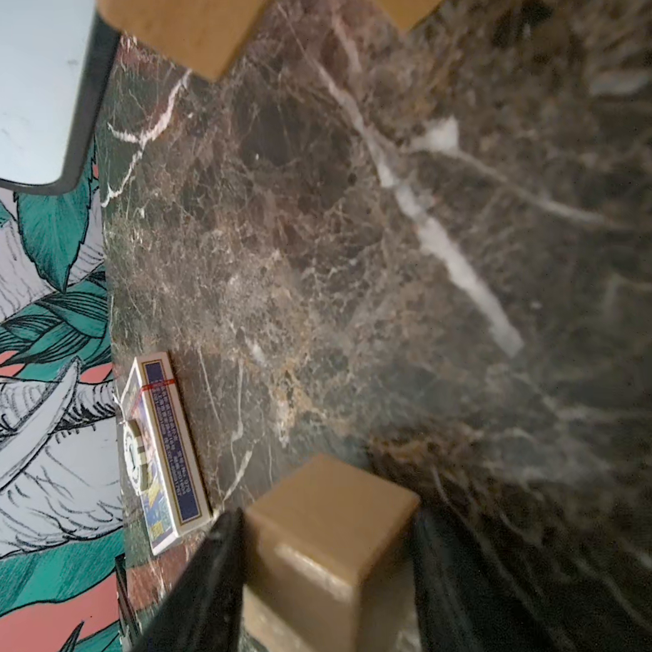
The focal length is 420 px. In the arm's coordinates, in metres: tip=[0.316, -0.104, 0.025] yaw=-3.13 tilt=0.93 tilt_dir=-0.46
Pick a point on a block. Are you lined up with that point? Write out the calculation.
Block: pixel (326, 527)
Going straight down, the gripper lands at: (322, 529)
Offset right in the picture: about 0.007 m
Offset up in the picture: about 0.006 m
Picture right, in the arm's axes = (cos(yaw), sin(yaw)) = (cos(-3.13), sin(-3.13)) = (-1.000, -0.012)
Picture up, in the arm's axes = (-sin(yaw), cos(yaw)) = (0.012, -1.000)
Move = offset right * picture right + offset up * picture up = 0.007 * (-1.000, -0.012) + 0.006 * (0.012, -1.000) = (-0.007, -0.006) m
New position = tip + move = (0.316, -0.104) + (-0.007, -0.006) = (0.309, -0.110) m
Length of the move = sqrt((-0.007)^2 + (-0.006)^2) = 0.009 m
Lined up (within 0.02 m)? 0.009 < 0.02, so yes
